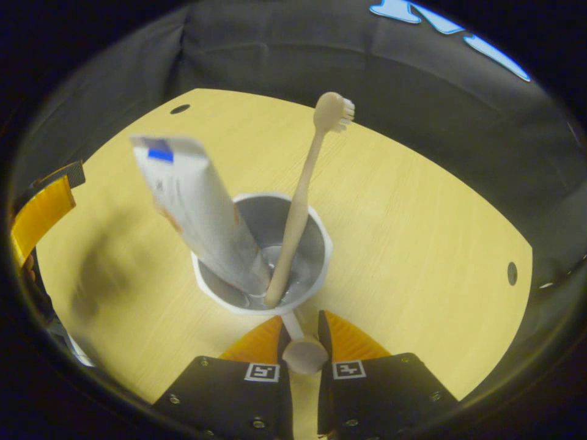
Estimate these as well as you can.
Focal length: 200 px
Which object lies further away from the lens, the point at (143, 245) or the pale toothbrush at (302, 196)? the point at (143, 245)
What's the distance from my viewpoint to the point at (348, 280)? roughly 7.6 inches
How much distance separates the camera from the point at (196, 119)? roughly 13.4 inches
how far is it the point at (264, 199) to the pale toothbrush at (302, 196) roughly 1.2 inches
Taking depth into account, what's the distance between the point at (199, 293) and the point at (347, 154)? roughly 11.8 inches
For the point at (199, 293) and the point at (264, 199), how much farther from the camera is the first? roughly 2.0 inches
